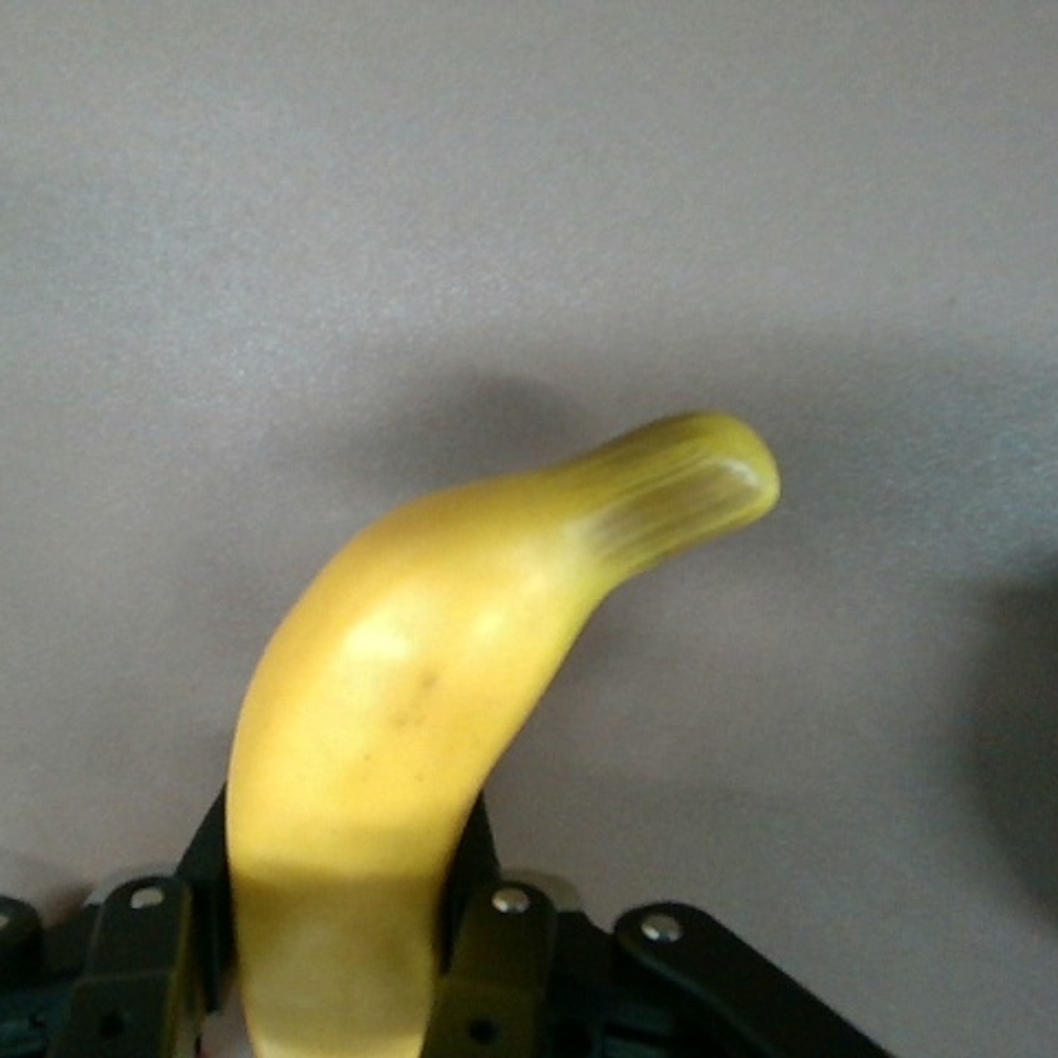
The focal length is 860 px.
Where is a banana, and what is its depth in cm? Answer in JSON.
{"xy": [404, 671], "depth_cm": 11.1}
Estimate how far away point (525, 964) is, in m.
0.099
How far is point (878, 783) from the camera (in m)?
0.156
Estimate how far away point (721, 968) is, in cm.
10.1
